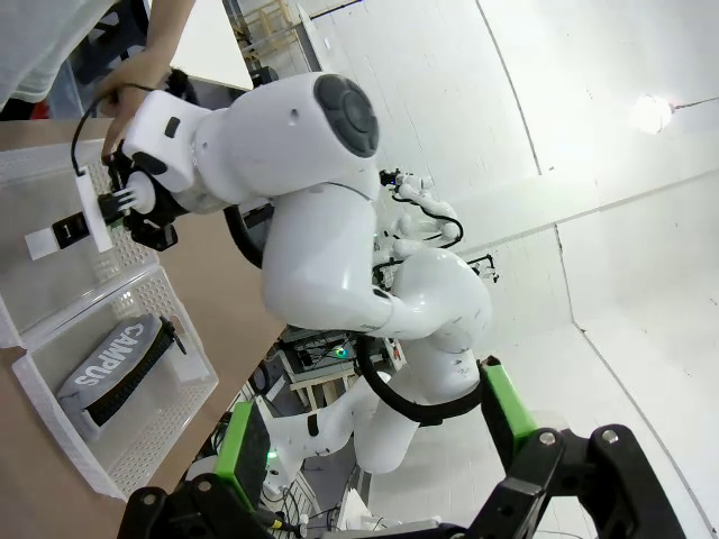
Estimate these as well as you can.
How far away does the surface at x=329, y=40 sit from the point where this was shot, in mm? 3509 millimetres.
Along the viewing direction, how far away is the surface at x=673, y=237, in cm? 364.5 centimetres.
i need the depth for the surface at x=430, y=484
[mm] 2859 millimetres.
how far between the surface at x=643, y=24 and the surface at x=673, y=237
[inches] 95.4 inches.
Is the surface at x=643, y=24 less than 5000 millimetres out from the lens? Yes.
